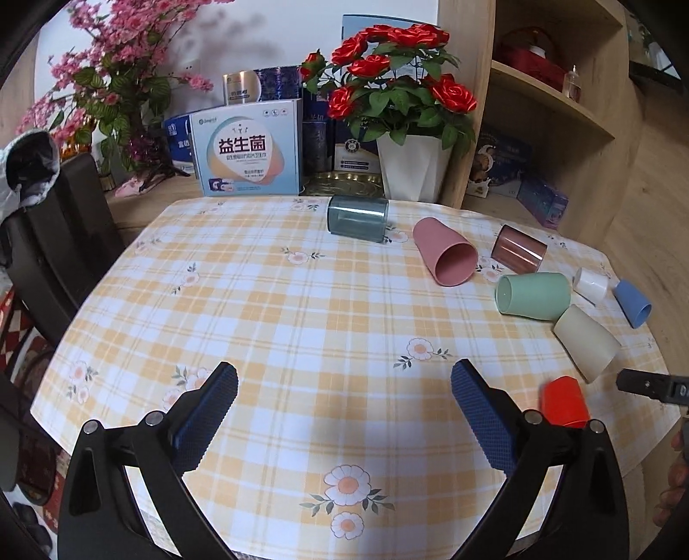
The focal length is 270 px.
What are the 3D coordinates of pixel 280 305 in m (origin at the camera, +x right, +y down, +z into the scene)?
(-0.076, 0.024, 0.322)

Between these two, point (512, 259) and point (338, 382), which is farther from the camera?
point (512, 259)

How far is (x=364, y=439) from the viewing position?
20.9 cm

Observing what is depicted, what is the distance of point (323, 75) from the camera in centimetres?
46.2

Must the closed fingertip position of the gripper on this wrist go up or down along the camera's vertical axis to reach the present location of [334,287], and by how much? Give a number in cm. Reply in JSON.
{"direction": "up", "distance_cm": 3.2}

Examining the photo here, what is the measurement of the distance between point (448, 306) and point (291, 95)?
609 mm

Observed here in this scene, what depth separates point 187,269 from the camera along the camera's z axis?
363 mm

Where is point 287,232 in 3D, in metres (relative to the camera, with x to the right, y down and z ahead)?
(-0.094, -0.092, 0.442)

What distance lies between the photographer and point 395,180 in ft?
1.718

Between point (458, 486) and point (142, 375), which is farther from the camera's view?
point (142, 375)

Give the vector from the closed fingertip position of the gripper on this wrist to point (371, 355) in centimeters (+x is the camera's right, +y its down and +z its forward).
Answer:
(3.2, 4.0, 14.6)

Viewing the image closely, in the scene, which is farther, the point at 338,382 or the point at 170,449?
the point at 338,382

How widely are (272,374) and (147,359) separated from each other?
0.163 meters

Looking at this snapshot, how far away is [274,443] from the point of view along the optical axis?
20.1 centimetres

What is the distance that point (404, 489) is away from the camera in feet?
0.570

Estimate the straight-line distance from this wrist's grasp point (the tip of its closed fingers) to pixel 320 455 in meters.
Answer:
0.132

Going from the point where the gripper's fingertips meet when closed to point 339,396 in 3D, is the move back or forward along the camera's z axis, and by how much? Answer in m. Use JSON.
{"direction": "forward", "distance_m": 0.110}

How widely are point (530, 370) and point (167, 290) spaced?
50.6 centimetres

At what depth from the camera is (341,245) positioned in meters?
0.418

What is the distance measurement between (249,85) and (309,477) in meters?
0.785

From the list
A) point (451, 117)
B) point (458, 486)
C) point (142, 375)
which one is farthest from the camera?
point (451, 117)

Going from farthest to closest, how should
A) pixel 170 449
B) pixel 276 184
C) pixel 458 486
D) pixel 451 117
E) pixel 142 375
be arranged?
pixel 276 184 > pixel 451 117 > pixel 142 375 > pixel 458 486 > pixel 170 449

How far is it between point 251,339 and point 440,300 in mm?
246

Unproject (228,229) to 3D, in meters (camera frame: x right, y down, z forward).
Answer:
(-0.210, -0.103, 0.447)

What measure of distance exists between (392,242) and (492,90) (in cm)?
67.8

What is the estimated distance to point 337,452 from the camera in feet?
0.654

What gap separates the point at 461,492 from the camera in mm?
166
